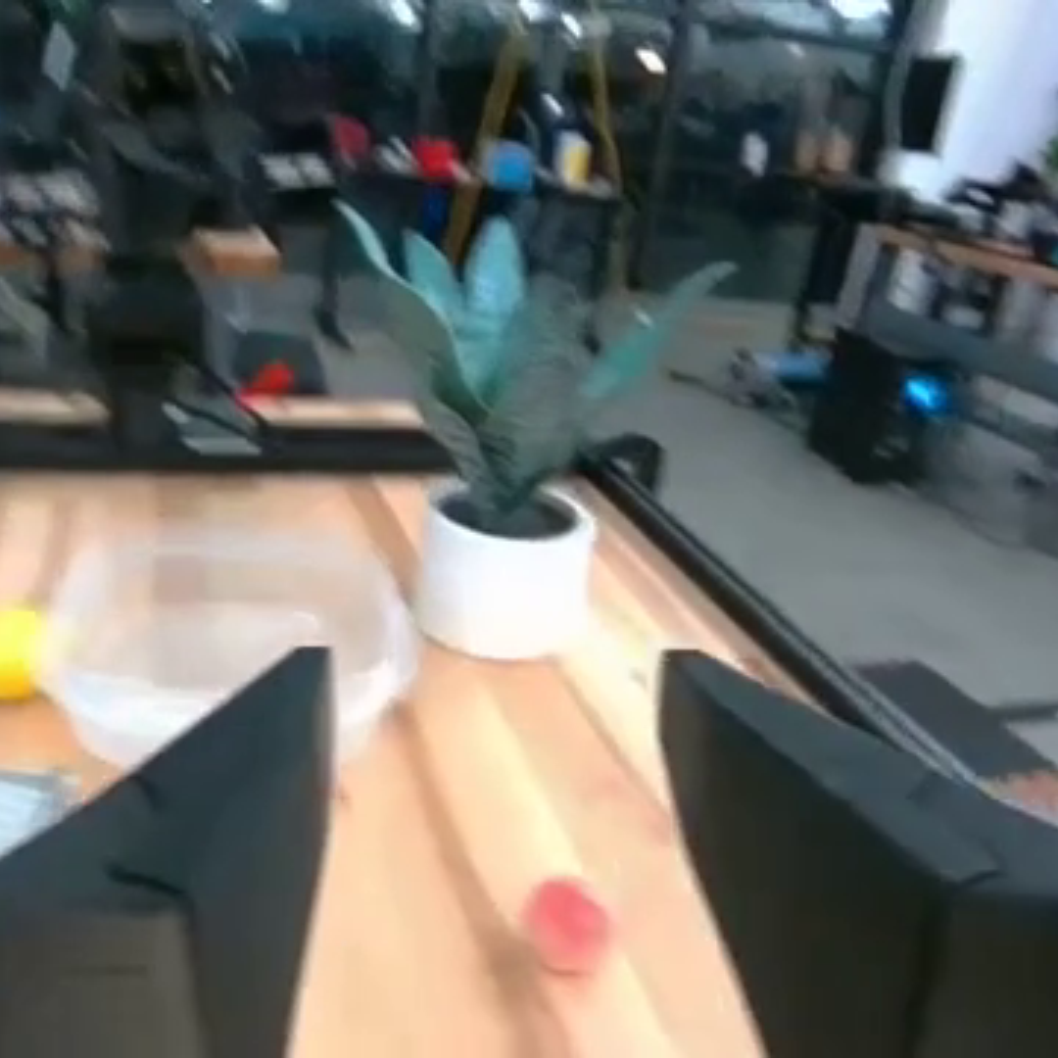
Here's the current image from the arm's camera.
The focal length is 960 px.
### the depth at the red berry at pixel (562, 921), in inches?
Approximately 13.3 inches

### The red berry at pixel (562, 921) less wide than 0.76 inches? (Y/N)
N

